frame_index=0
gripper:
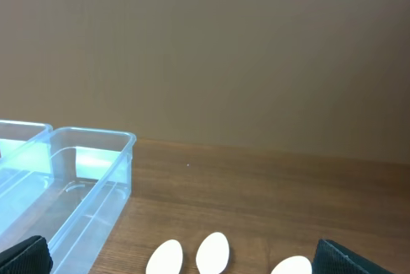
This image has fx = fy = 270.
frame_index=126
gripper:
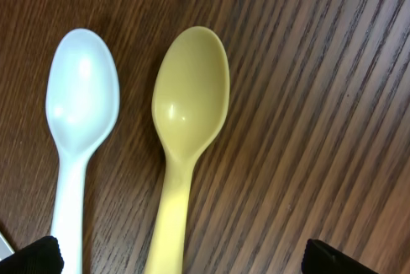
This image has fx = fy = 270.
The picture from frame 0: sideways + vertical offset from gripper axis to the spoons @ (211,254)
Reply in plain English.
Just 3.5 cm to the right and 18.2 cm down.
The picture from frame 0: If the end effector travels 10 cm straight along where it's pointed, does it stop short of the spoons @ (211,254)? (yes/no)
yes
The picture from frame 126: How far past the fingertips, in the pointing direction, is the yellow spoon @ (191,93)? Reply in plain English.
Around 4.6 cm to go.
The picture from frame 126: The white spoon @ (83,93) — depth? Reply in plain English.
Somewhere near 11.9 cm.
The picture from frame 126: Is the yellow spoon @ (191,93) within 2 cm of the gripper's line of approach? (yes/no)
no
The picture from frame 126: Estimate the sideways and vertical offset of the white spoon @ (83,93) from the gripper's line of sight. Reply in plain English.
4.3 cm to the left and 4.4 cm up, then it's aligned.
